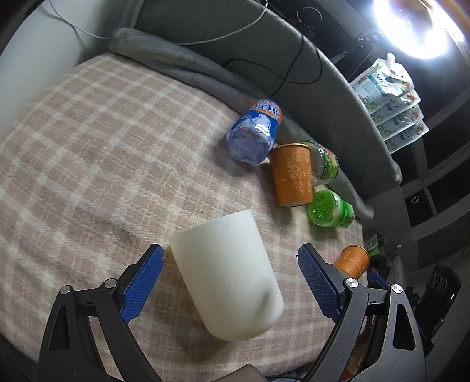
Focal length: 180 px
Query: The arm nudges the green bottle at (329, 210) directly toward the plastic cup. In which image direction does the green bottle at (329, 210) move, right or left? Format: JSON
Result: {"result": "left"}
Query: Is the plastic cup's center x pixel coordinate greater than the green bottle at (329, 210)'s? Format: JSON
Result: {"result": "no"}
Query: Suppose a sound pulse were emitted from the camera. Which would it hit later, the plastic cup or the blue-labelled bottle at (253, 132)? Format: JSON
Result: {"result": "the blue-labelled bottle"}
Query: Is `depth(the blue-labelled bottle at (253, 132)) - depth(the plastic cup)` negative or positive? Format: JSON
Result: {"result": "positive"}
